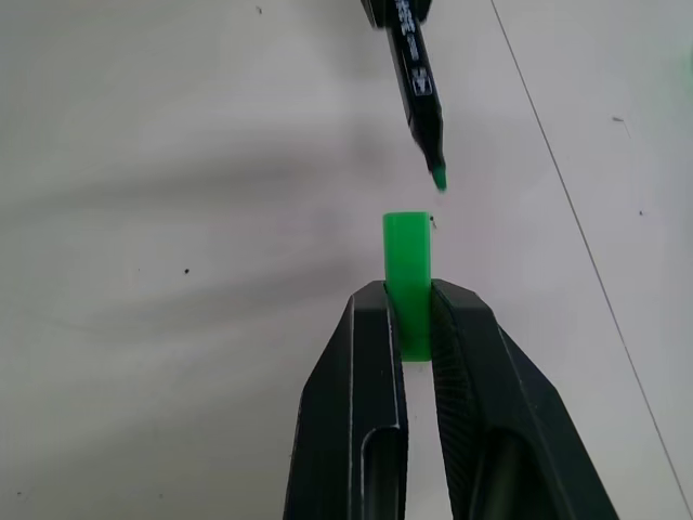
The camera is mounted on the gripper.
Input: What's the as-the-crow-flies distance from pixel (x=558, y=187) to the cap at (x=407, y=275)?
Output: The cap at (x=407, y=275) lies at a distance from pixel (x=558, y=187) of about 7.2 inches.
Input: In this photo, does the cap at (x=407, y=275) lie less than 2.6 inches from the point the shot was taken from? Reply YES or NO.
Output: NO
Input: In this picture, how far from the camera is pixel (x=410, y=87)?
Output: Measured from the camera, pixel (x=410, y=87) is 5.8 inches away.
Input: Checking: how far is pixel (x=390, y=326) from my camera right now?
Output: The z-distance from the camera to pixel (x=390, y=326) is 2.9 inches.
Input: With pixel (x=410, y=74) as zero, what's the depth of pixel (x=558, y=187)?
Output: How much farther pixel (x=558, y=187) is than pixel (x=410, y=74) from the camera: 3.5 inches.
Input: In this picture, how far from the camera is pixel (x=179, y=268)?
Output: The distance from the camera to pixel (x=179, y=268) comes out to 6.1 inches.
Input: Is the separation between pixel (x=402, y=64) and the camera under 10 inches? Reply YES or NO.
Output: YES
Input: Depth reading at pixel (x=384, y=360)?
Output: Looking through the camera, pixel (x=384, y=360) is about 2.6 inches away.
